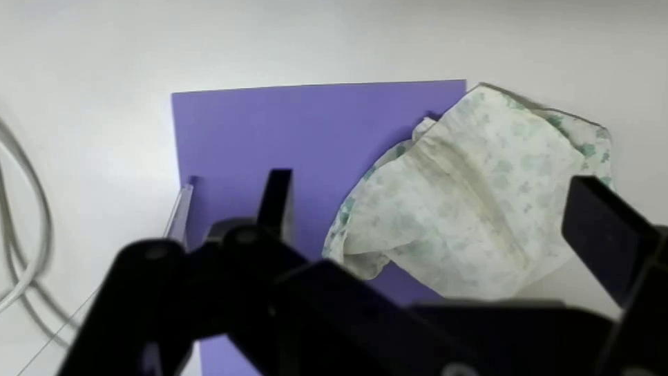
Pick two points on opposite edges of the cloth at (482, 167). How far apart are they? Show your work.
Real size ≈ 18.7 cm
Edge pixels: (439, 293), (508, 95)
Size in pixels = √((508 − 439)² + (293 − 95)²) = 210 px
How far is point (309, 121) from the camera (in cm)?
44.9
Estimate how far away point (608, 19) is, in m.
0.43
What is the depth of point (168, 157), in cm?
45.9
